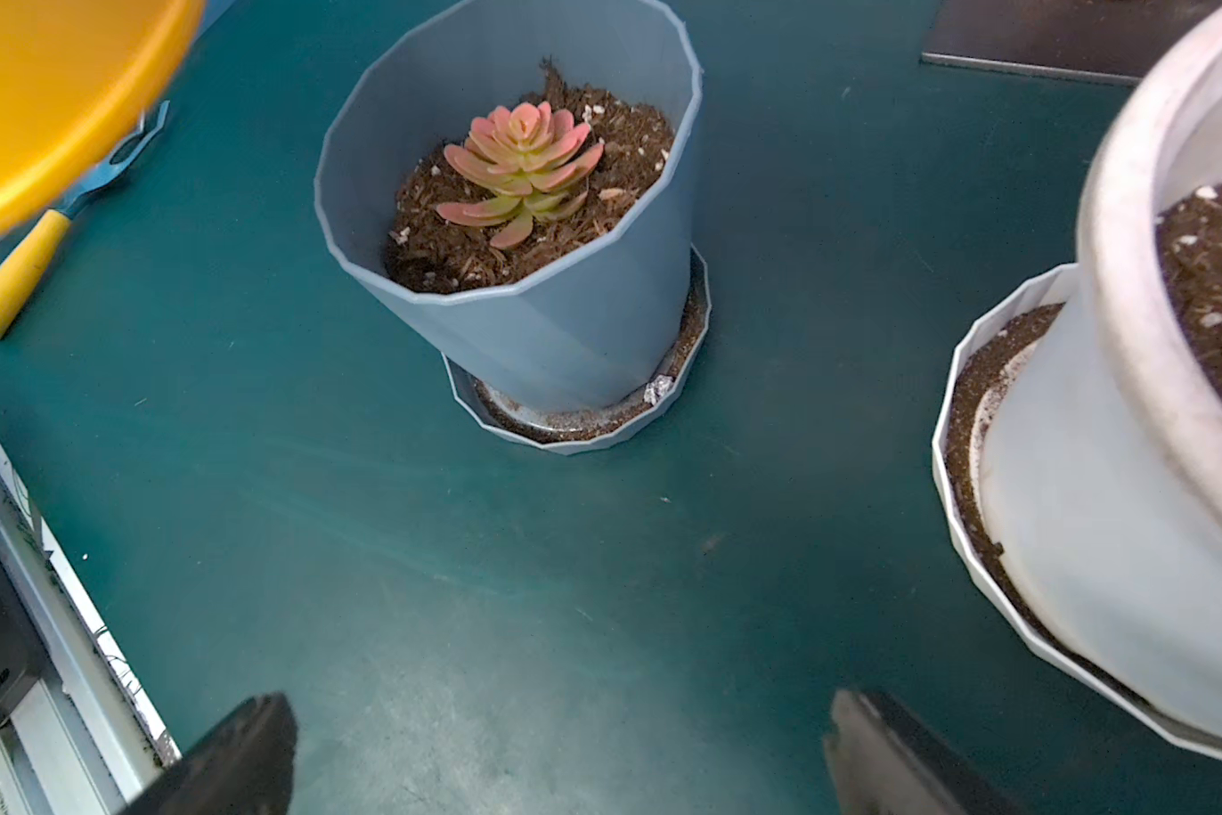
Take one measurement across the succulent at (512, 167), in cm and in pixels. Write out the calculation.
Real size ≈ 5.5 cm
Endpoints: (465, 141), (580, 206)
Apparent size = √((580 − 465)² + (206 − 141)²) = 132 px
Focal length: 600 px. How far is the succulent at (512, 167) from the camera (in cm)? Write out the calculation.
Distance from the camera = focal length × real size ÷ apparent size = 600 × 5.5 ÷ 132 = 25.0 cm
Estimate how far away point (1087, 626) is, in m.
0.186
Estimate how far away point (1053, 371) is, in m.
0.167
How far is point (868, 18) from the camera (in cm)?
35.3
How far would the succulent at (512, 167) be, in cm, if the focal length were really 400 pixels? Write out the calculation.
Distance from the camera = focal length × real size ÷ apparent size = 400 × 5.5 ÷ 132 = 16.7 cm
